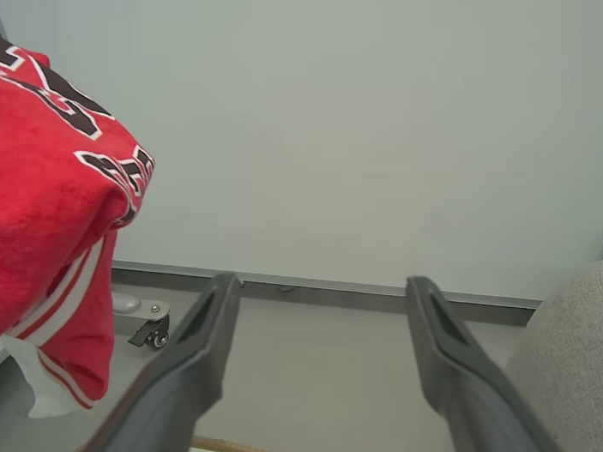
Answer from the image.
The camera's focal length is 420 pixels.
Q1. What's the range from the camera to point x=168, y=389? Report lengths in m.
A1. It's about 0.075m away.

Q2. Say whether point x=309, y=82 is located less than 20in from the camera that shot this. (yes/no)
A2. No

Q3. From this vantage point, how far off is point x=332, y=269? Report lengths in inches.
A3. About 29.5in from the camera.

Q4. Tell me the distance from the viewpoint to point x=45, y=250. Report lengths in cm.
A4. I'd say 15.6cm.

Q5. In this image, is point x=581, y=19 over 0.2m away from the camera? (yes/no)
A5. Yes

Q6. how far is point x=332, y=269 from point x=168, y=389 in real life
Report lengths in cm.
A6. It comes to 68.0cm.

